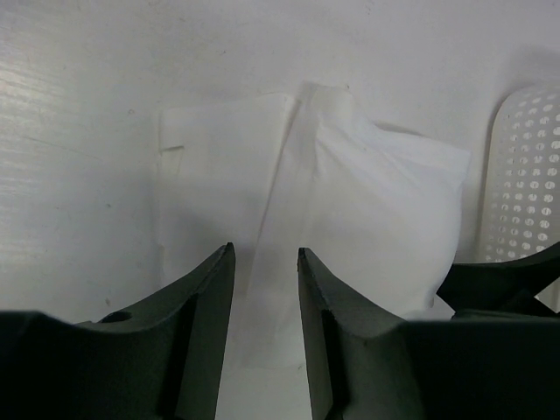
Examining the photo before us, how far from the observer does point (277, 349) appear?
0.243 metres

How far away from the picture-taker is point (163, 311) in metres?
0.080

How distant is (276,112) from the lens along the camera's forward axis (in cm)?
21.6

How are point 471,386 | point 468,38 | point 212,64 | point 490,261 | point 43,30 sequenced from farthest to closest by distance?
point 490,261 → point 468,38 → point 212,64 → point 43,30 → point 471,386

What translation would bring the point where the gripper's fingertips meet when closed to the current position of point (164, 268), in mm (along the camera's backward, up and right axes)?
(-42, -14, -58)

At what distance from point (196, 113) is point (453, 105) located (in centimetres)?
24.6

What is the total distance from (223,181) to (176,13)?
3.60 inches

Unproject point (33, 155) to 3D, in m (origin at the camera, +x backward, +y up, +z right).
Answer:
(-0.152, 0.026, -0.110)

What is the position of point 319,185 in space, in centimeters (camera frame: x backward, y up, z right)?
(-20.3, 1.6, 2.4)

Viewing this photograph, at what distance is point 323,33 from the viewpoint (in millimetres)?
226

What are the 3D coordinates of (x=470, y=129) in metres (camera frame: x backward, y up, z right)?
(-0.334, 0.081, 0.189)

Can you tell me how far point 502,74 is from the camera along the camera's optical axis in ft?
1.157

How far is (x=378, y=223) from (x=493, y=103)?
0.821 ft

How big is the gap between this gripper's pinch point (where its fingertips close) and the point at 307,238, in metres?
0.072

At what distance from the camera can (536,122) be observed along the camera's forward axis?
0.310 m

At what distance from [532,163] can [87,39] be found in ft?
1.186

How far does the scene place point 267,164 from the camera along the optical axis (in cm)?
21.7

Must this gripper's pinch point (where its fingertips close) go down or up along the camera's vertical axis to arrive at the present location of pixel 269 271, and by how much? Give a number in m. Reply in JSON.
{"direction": "down", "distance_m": 0.021}

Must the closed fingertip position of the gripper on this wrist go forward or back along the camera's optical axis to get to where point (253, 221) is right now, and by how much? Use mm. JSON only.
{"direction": "forward", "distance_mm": 66}

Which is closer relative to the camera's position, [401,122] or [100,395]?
[100,395]

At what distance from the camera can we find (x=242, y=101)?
0.664ft

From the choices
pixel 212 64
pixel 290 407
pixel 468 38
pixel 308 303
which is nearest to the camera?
pixel 308 303

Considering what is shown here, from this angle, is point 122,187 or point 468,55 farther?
point 468,55

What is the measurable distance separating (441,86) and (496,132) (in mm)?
96

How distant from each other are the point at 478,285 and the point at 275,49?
9.09 inches

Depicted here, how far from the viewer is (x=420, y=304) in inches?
8.41

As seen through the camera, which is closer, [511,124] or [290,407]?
[290,407]
